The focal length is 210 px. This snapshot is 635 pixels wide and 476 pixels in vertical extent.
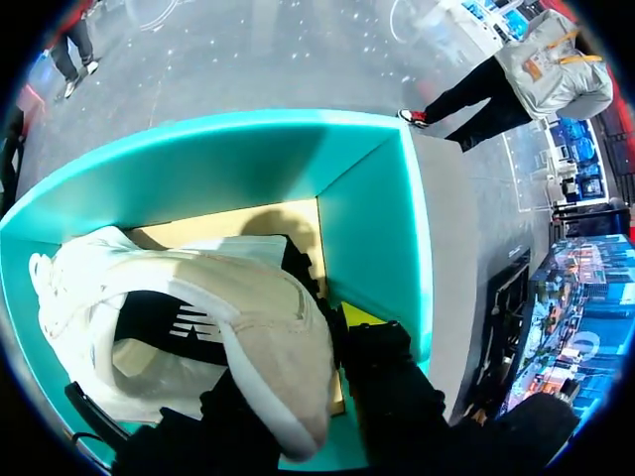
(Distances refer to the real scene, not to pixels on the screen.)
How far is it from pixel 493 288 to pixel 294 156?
7.522 ft

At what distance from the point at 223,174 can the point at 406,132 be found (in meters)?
0.088

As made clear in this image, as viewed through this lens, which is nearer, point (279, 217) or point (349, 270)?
point (349, 270)

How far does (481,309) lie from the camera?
1410 millimetres

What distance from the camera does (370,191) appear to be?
109mm

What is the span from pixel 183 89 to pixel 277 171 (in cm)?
134.8

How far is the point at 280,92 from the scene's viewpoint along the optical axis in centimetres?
101.7

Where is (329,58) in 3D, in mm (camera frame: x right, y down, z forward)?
(74, -1218, 1129)

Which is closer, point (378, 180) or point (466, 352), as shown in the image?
point (378, 180)

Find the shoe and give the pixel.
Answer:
[198, 317]

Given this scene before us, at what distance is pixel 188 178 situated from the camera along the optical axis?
8.6 cm

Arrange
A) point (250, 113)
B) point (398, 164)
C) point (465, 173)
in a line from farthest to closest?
point (465, 173)
point (398, 164)
point (250, 113)

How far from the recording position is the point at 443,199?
26.7cm

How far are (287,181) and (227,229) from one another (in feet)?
0.275

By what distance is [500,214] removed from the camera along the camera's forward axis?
1558mm

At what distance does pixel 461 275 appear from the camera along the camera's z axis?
10.87 inches

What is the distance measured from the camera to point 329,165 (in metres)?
0.114

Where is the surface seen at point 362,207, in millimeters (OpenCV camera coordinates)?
(25, -12, 119)
